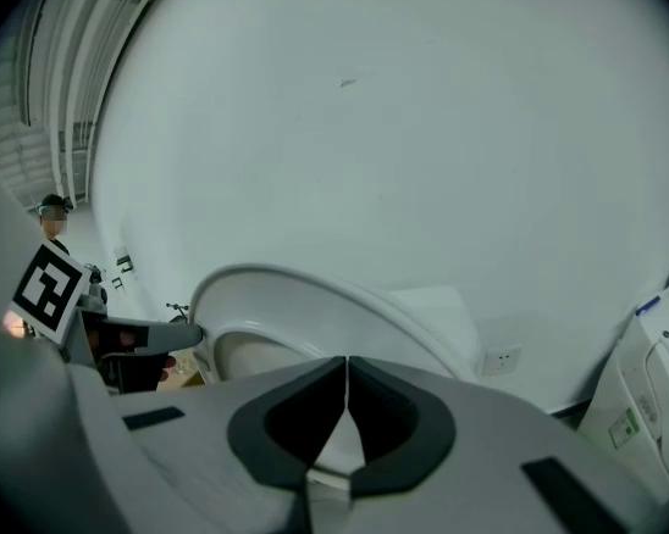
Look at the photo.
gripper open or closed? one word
Closed
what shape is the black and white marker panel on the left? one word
Square
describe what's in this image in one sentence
A wide-angle gripper view of a white toilet with its lid up against a plain pale wall, with a person in a dark cap in the background at left and a white boxy object at right.
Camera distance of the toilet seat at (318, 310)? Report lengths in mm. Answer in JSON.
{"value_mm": 116}
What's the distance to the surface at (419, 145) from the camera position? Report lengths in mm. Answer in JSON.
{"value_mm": 230}
